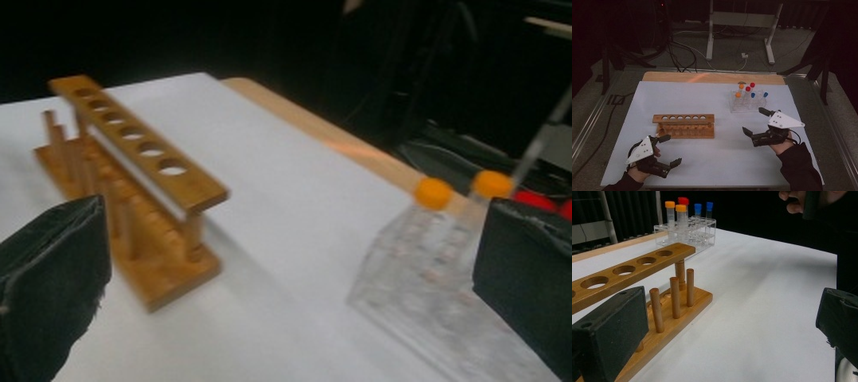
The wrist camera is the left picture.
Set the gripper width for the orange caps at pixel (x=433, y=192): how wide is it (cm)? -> About 2.1 centimeters
